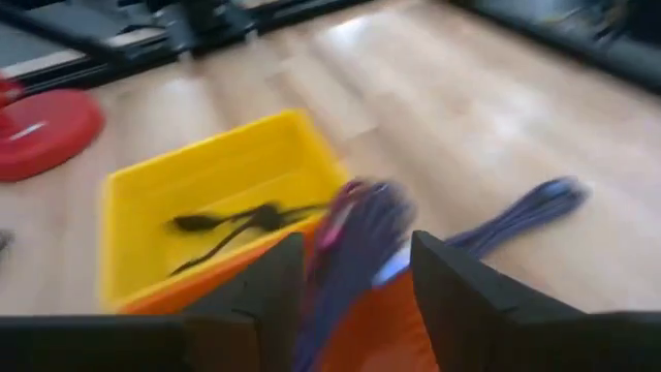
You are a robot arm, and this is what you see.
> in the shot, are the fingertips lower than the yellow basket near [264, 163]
Yes.
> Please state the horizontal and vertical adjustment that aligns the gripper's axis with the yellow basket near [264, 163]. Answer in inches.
Shift 2.5 inches to the left and 1.0 inches down.
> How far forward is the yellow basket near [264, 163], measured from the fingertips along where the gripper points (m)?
Approximately 0.177 meters.
